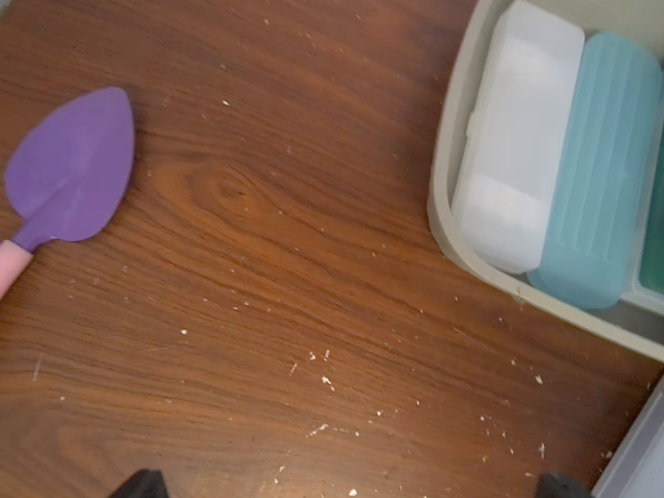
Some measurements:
From the wrist camera view, how far is the toy trowel at <69, 171> from the fingertips? Report lengths in cm. Number only.

27.6

